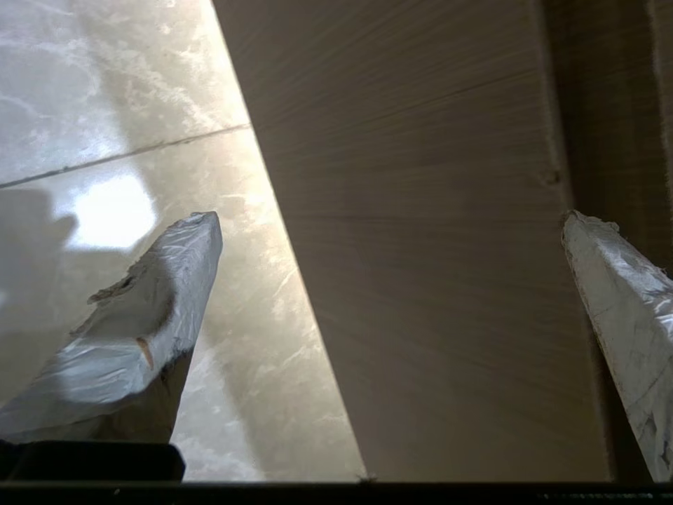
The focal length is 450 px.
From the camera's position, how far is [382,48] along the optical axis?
0.658 ft

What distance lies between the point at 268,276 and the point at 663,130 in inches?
20.27

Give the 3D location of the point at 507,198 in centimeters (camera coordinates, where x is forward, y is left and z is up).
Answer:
(17.1, -6.6, 2.1)

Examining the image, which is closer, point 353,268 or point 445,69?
point 445,69

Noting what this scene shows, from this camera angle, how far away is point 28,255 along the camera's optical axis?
18.46 inches

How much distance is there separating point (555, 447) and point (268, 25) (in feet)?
0.911

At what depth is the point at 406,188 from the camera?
22.2cm

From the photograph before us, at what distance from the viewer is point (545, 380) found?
18.1cm

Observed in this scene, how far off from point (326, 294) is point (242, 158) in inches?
11.37

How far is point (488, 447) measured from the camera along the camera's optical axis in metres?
0.222

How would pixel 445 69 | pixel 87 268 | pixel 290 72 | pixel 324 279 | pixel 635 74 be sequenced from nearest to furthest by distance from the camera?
1. pixel 635 74
2. pixel 445 69
3. pixel 290 72
4. pixel 324 279
5. pixel 87 268

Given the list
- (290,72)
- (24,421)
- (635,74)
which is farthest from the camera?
(290,72)

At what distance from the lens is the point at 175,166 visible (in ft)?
1.752

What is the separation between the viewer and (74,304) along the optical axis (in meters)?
0.491

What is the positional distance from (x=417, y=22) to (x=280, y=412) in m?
0.546

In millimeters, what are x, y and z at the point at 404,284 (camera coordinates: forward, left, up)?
(251, -38, -18)

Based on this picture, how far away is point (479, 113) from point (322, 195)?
0.482ft

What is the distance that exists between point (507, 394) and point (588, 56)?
14.2 centimetres

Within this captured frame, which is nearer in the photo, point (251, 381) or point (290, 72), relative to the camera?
point (290, 72)

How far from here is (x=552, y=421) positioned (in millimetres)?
183

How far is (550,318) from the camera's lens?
17.1cm

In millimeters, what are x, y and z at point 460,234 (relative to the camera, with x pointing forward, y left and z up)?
(200, -56, 8)

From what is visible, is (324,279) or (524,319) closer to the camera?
(524,319)
